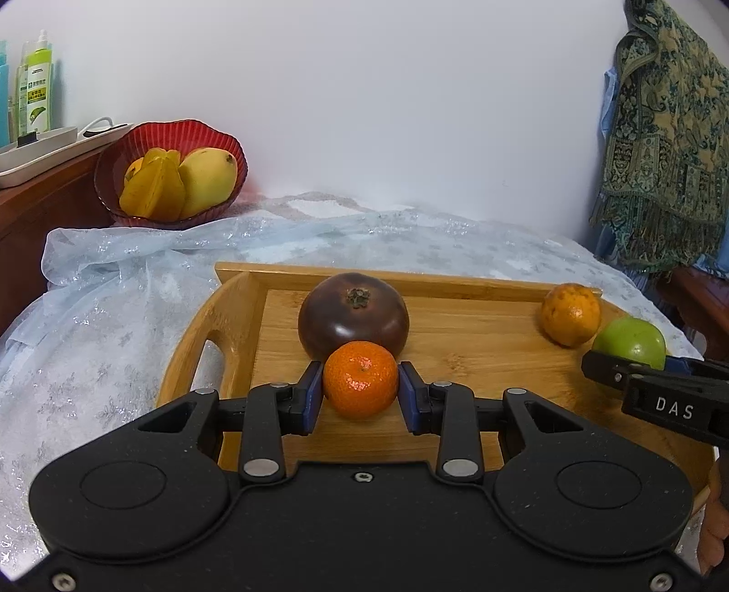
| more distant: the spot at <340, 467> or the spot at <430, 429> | The spot at <430, 429>. |
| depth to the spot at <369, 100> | 500 mm. |
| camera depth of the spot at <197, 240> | 302 mm. |
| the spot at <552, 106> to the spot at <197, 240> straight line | 648 mm. |
